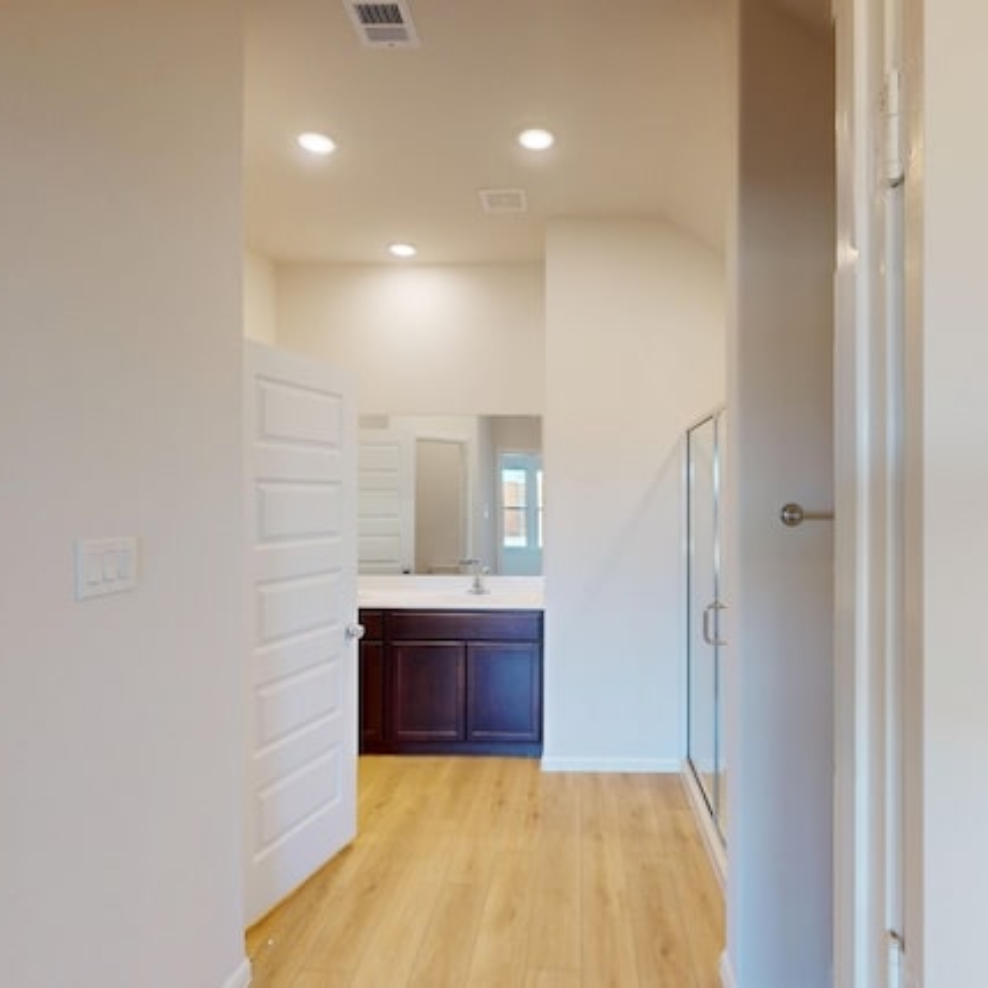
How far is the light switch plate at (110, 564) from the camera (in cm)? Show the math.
Opposite edges: (74, 566), (139, 566)
Physical size ≈ 12.9 cm
Size in the image = 139 − 74 = 65 px
Focal length ≈ 720 px
Distance from the camera = focal length × physical size / size in the image = 720 × 12.9 / 65 = 142.9 cm
